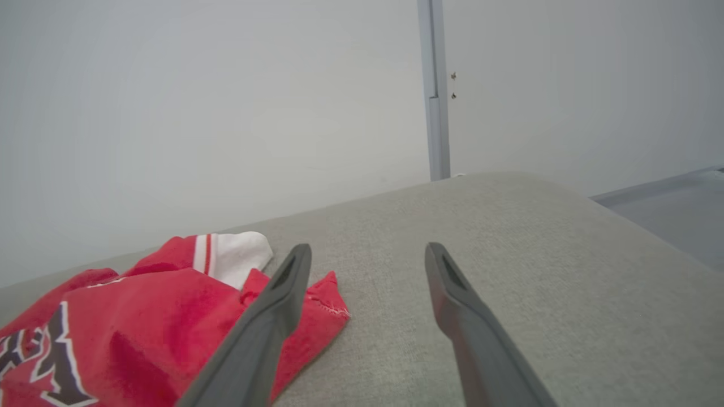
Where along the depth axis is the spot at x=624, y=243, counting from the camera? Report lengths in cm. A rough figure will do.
Around 23 centimetres.
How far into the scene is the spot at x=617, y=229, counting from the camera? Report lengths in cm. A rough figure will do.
I'd estimate 25 centimetres.
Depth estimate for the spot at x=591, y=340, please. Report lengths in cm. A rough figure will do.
Somewhere near 17 centimetres.
